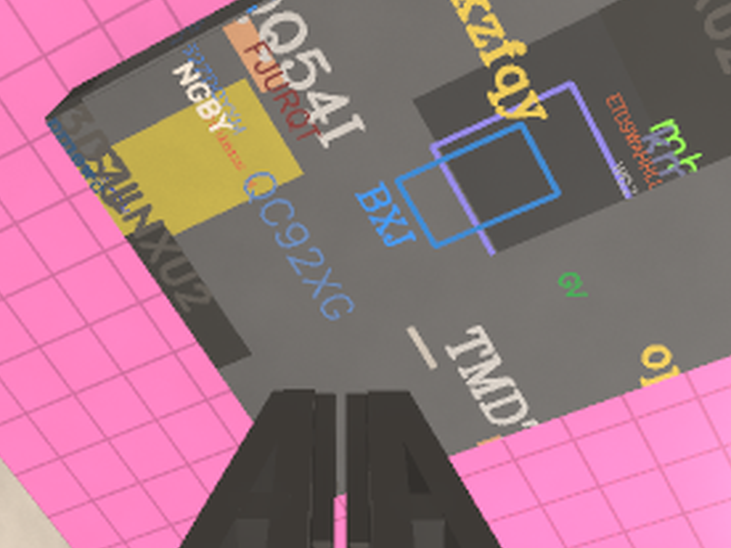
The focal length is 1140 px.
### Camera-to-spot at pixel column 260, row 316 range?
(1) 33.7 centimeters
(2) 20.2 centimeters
1

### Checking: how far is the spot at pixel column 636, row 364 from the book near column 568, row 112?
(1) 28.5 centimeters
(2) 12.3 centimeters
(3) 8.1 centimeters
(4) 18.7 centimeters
3

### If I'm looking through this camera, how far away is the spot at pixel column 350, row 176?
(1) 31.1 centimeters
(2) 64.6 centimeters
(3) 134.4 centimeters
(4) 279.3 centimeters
1

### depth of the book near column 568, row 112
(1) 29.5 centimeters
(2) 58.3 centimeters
1

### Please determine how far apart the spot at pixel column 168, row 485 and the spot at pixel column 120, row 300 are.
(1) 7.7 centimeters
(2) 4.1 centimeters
1

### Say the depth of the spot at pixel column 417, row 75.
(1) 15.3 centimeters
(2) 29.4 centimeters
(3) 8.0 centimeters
2

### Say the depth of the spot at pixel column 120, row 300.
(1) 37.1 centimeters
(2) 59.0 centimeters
1

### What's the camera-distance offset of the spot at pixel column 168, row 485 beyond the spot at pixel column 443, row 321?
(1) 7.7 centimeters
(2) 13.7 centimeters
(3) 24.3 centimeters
1

